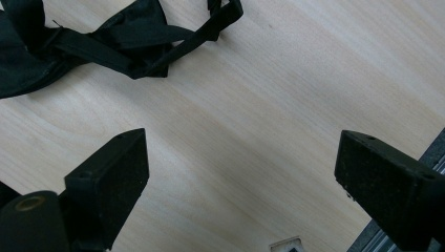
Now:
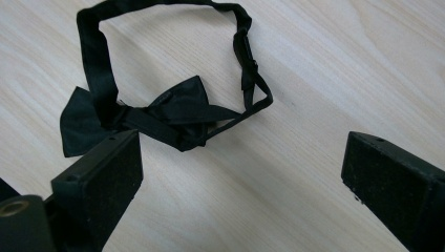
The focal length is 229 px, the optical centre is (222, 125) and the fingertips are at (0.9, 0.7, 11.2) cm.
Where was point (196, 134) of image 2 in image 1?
[152, 60]
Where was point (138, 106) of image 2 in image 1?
[80, 32]
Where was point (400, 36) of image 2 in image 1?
out of view
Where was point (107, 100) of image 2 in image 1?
[33, 22]
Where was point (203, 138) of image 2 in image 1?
[159, 62]
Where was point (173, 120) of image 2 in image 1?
[124, 44]
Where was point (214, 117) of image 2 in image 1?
[172, 37]
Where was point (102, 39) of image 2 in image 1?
out of view
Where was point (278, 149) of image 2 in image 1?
[254, 80]
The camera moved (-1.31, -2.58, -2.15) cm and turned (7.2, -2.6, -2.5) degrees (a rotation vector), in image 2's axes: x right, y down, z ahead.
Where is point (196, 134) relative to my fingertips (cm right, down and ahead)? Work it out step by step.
Same point in image 1: (152, 60)
Lens distortion: small
With the camera's turn undone = (152, 60) rotated by (-7.2, 2.6, 2.5) degrees = (167, 88)
Parallax in y = 88 - 134 = -46 px
Pixels from centre = 88 - 125 = -37 px
Depth = (focal length × move down - pixels from centre × move ahead) / parallax = (229 × (-2.58) - (-37) × (-2.15)) / (-46) = (-590.82 - 79.55) / (-46) = -670.37 / (-46) = 14.6 cm
Right of the camera = (x - centre x) × depth / focal length = (196 - 222) × 14.6 / 229 = -1.7 cm
Down from the camera = (y - centre y) × depth / focal length = (134 - 125) × 14.6 / 229 = 0.6 cm
From the fingertips = (right, down, depth) - fingertips = (-1.7, 0.6, 14.6) - (0.9, 0.7, 11.2) = (-2.6, -0.1, 3.4) cm
Is that point where the fingertips would close? no
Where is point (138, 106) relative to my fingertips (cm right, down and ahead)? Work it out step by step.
Same point in image 1: (80, 32)
Lens distortion: small
With the camera's turn undone = (80, 32) rotated by (-7.2, 2.6, 2.5) degrees = (103, 61)
Parallax in y = 61 - 106 = -45 px
Pixels from centre = 61 - 125 = -64 px
Depth = (focal length × move down - pixels from centre × move ahead) / parallax = (229 × (-2.58) - (-64) × (-2.15)) / (-45) = (-590.82 - 137.6) / (-45) = -728.42 / (-45) = 16.2 cm
Right of the camera = (x - centre x) × depth / focal length = (138 - 222) × 16.2 / 229 = -5.9 cm
Down from the camera = (y - centre y) × depth / focal length = (106 - 125) × 16.2 / 229 = -1.3 cm
From the fingertips = (right, down, depth) - fingertips = (-5.9, -1.3, 16.2) - (0.9, 0.7, 11.2) = (-6.8, -2.0, 5.0) cm
Is that point where the fingertips would close? no
